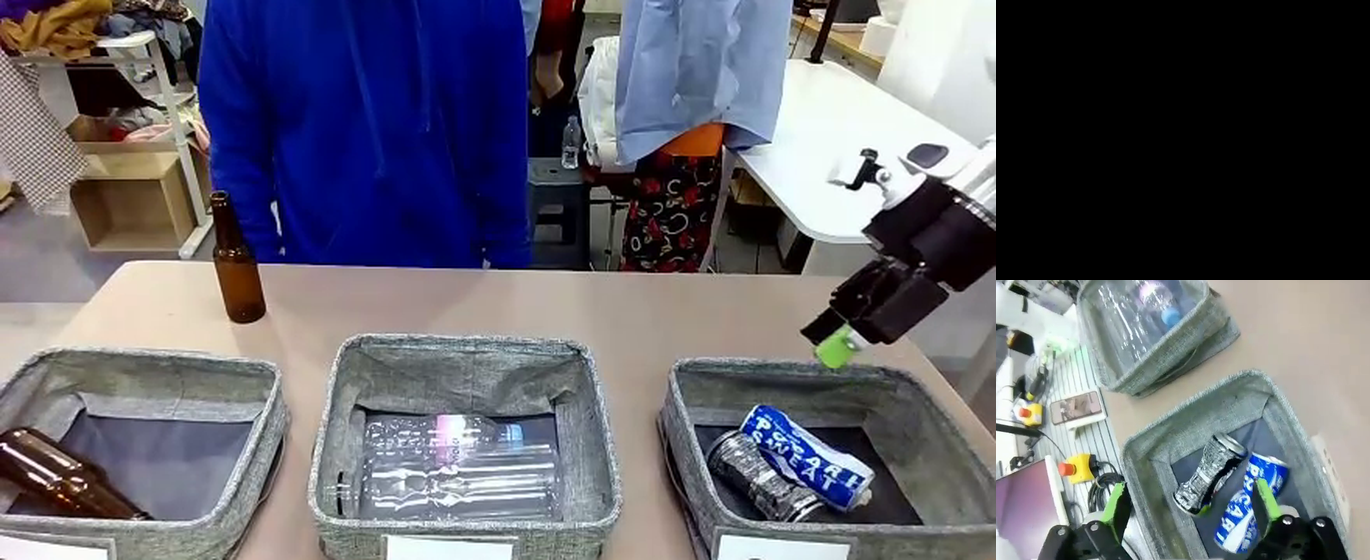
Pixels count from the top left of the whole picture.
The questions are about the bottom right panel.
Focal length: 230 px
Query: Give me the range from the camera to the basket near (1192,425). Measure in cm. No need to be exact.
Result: Around 33 cm.
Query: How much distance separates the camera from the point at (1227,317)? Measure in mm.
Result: Around 334 mm.
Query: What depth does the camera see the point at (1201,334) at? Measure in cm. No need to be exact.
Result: Around 30 cm.
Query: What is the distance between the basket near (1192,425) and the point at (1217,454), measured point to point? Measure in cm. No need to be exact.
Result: Around 7 cm.
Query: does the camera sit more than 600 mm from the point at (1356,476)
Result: No.
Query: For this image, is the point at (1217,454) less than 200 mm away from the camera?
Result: No.
